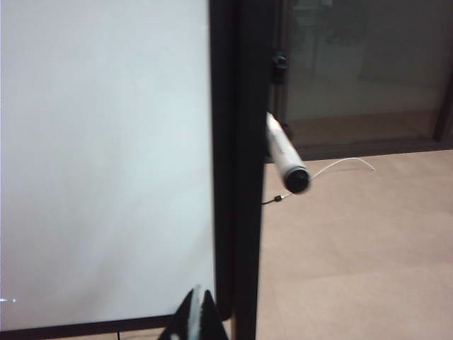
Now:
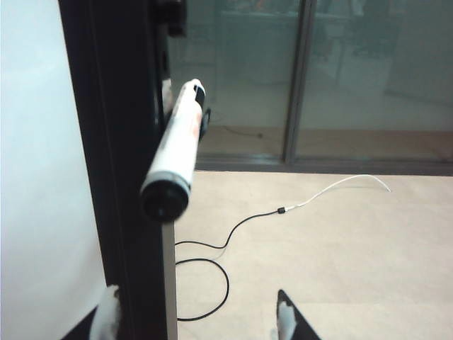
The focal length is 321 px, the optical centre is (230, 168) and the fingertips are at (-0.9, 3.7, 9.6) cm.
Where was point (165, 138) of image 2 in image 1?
[277, 147]
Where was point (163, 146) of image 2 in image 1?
[282, 152]
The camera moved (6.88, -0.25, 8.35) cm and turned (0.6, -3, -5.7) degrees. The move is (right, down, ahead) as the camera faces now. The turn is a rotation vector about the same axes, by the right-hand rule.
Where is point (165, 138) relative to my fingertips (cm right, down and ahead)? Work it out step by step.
In image 1: (277, 147)
Lens distortion: small
Without the rotation = (277, 147) rotated by (-0.6, 3, 5.7) degrees = (296, 156)
Parallax in x = 296 - 165 = 131 px
Pixels from centre = 296 - 230 = 66 px
Depth = (focal length * move right - pixels from centre * move ahead) / parallax = (321 * 6.88 - 66 * 8.35) / 131 = (2208.48 - 551.1) / 131 = 1657.38 / 131 = 12.7 cm
Right of the camera = (x - centre x) * depth / focal length = (165 - 230) * 12.7 / 321 = -2.6 cm
Down from the camera = (y - centre y) * depth / focal length = (138 - 168) * 12.7 / 321 = -1.2 cm
Offset = (right, down, depth) - fingertips = (-2.6, -1.2, 12.7) - (-0.9, 3.7, 9.6) = (-1.7, -4.9, 3.1) cm
Between the fingers? no
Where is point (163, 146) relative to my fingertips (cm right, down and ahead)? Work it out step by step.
In image 1: (282, 152)
Lens distortion: small
Without the rotation = (282, 152) rotated by (-0.6, 3, 5.7) degrees = (301, 161)
Parallax in x = 301 - 163 = 138 px
Pixels from centre = 301 - 230 = 71 px
Depth = (focal length * move right - pixels from centre * move ahead) / parallax = (321 * 6.88 - 71 * 8.35) / 138 = (2208.48 - 592.85) / 138 = 1615.63 / 138 = 11.7 cm
Right of the camera = (x - centre x) * depth / focal length = (163 - 230) * 11.7 / 321 = -2.4 cm
Down from the camera = (y - centre y) * depth / focal length = (146 - 168) * 11.7 / 321 = -0.8 cm
Offset = (right, down, depth) - fingertips = (-2.4, -0.8, 11.7) - (-0.9, 3.7, 9.6) = (-1.5, -4.5, 2.1) cm
Between the fingers? no
